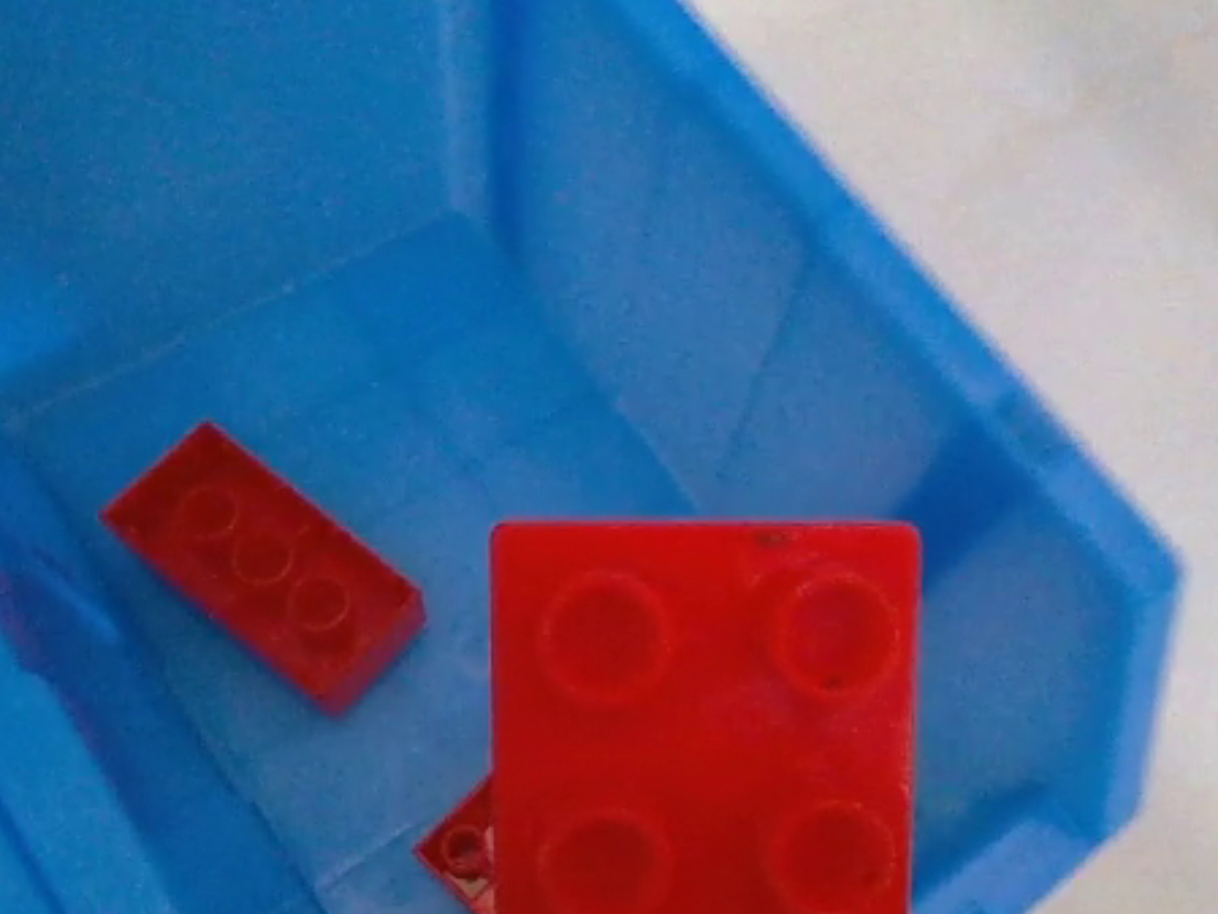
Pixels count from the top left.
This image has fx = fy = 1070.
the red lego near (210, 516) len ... 6.8 cm.
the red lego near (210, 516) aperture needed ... 3.2 cm.
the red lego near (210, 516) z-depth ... 23.4 cm.
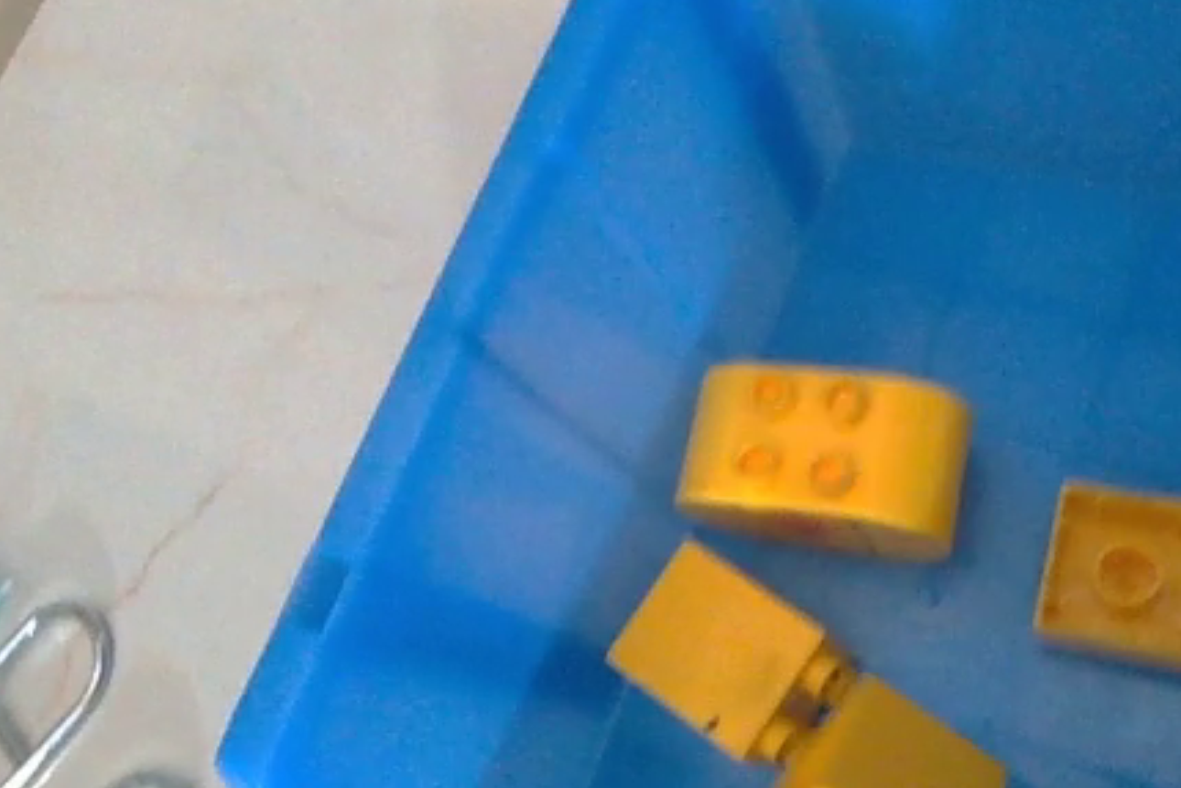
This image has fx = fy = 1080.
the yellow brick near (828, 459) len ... 5.7 cm.
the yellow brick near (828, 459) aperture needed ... 4.0 cm.
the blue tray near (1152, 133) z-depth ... 23.3 cm.
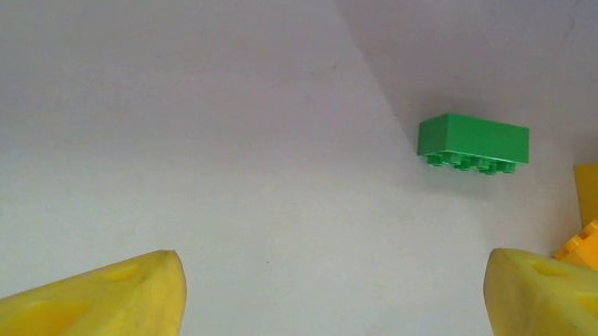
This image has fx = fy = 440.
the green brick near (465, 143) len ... 5.6 cm.
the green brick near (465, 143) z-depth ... 21.4 cm.
